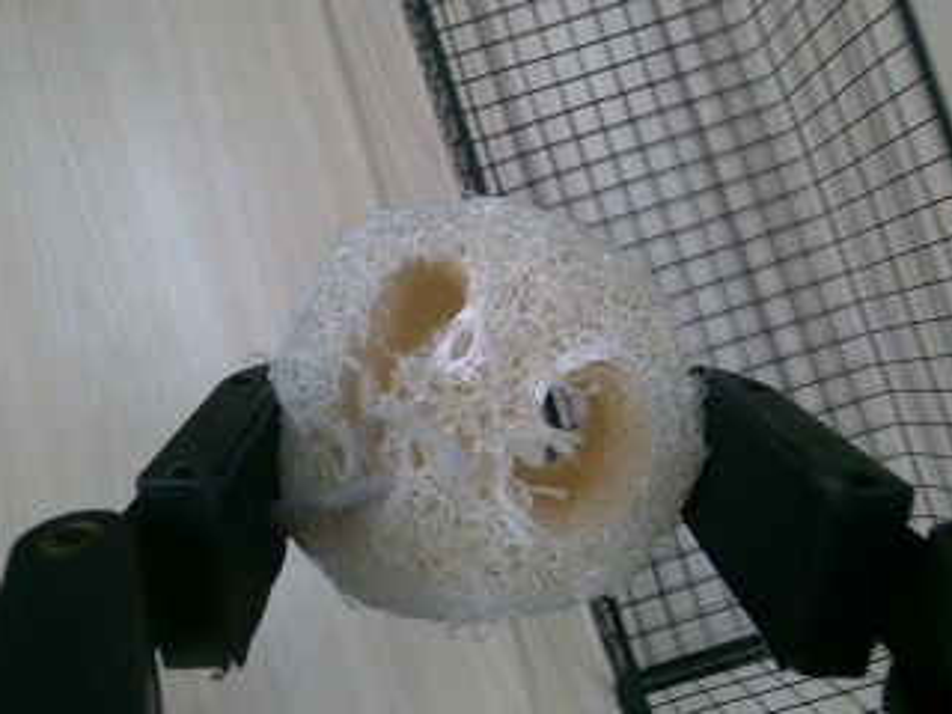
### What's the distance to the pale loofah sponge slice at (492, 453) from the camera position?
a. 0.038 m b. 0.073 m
b

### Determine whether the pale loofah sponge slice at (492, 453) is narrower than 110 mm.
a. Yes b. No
a

